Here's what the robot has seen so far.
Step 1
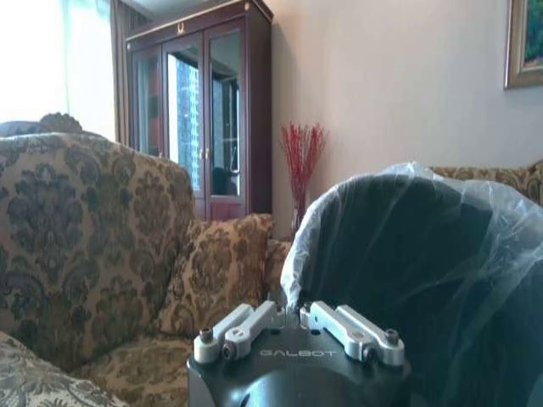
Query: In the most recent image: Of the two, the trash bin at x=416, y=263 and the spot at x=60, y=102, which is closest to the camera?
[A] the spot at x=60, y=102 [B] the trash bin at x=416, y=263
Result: B
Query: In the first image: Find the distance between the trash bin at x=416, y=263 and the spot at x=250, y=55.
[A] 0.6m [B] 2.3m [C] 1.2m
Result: B
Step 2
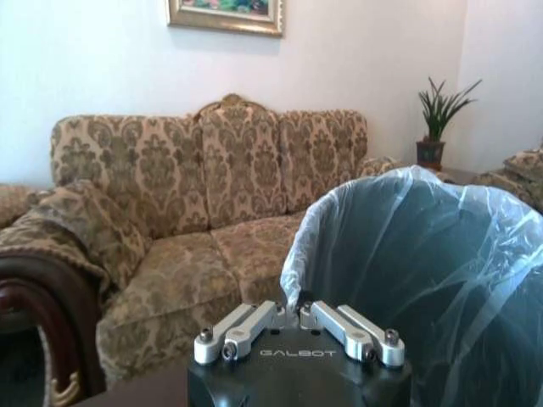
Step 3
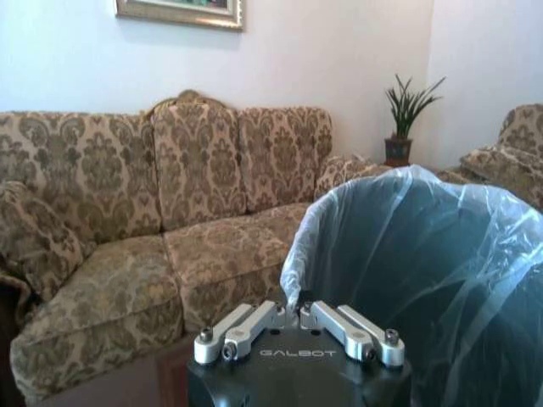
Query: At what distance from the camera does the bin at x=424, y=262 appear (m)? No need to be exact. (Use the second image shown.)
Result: 0.3m
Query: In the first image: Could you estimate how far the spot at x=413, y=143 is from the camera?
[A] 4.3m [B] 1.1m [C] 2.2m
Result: C
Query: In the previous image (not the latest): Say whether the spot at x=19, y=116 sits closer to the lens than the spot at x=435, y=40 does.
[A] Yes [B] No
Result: A
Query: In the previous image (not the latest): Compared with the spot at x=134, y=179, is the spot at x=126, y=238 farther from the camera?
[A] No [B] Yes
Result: A
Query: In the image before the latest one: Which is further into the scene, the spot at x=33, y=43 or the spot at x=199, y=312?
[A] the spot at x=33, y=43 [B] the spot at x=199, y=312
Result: A
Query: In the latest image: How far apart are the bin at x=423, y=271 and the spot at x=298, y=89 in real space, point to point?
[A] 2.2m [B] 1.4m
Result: A
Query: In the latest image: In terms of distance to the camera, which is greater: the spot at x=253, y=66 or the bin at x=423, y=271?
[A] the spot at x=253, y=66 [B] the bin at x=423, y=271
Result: A
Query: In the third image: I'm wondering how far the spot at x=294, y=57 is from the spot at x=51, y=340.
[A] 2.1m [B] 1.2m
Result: A
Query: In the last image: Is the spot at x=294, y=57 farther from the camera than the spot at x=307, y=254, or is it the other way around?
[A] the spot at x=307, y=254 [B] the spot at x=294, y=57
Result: B
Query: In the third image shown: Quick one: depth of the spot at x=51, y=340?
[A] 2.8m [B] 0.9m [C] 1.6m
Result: B
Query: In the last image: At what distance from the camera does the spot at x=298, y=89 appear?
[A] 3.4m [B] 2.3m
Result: B
